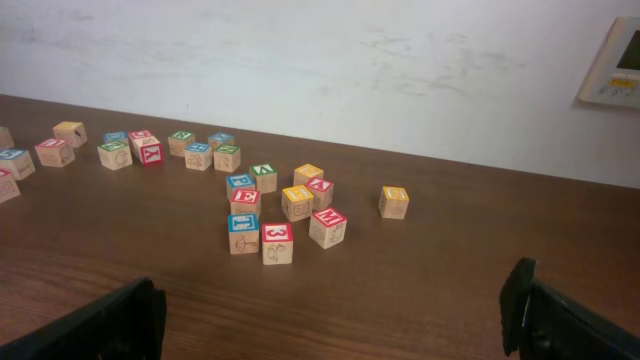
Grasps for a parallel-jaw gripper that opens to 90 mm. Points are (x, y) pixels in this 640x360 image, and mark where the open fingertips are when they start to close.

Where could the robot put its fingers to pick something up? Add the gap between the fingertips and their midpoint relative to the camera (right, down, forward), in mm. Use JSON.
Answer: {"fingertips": [[312, 246], [347, 227]], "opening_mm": 56, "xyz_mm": [16, 66, 372]}

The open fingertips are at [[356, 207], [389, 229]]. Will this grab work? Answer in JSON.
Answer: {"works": false, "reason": "misses"}

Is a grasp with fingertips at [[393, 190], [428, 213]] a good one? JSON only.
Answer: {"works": false, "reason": "misses"}

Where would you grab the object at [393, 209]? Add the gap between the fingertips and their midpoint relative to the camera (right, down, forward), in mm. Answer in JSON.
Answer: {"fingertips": [[371, 206], [410, 210]], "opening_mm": 52, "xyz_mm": [99, 40, 436]}

